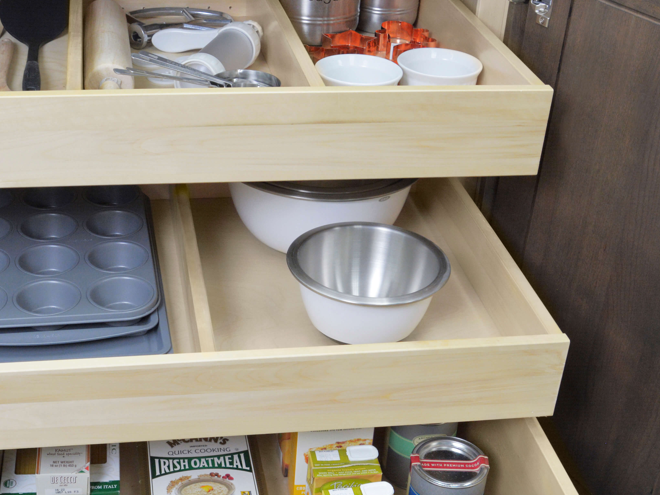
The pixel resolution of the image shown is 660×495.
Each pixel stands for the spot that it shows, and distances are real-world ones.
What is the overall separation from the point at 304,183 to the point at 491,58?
0.30 meters

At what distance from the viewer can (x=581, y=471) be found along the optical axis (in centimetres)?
134

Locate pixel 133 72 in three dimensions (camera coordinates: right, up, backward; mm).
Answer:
(-249, 221, -1147)

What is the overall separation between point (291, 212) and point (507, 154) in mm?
306

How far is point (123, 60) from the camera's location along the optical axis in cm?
119

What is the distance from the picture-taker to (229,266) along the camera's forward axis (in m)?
1.35

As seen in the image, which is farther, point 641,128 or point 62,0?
point 62,0

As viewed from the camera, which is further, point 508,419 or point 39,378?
point 508,419

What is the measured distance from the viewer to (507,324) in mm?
1225

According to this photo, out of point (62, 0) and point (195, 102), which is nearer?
point (195, 102)

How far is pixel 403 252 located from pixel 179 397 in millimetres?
387

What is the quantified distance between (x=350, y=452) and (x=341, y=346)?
7.5 inches

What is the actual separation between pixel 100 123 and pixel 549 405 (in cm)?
65

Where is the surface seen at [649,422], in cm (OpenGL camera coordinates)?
(40, -22, -119)

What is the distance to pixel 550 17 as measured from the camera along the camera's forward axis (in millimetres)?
1237

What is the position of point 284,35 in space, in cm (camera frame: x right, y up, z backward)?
(-6, 28, -123)

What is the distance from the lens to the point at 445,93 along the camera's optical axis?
109 cm

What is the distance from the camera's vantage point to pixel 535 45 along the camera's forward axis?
128 centimetres

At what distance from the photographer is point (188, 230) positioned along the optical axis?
127cm

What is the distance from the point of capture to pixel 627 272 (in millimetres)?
1173

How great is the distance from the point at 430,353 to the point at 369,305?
0.09 m
